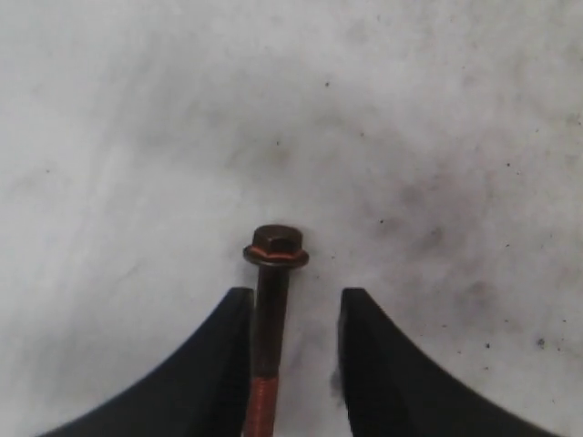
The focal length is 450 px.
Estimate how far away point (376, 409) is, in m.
0.078
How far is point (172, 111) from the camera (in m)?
0.132
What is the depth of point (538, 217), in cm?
15.5
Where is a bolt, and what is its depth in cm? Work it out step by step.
Position in the image: (274, 301)
Edge pixels: (275, 413), (276, 225)
Size in the image = √((276 − 275)² + (413 − 225)²) = 188 px
Physical size ≈ 6.0 cm
Distance from the camera = focal length × physical size ÷ size in the image = 450 × 6.0 ÷ 188 = 14.4 cm
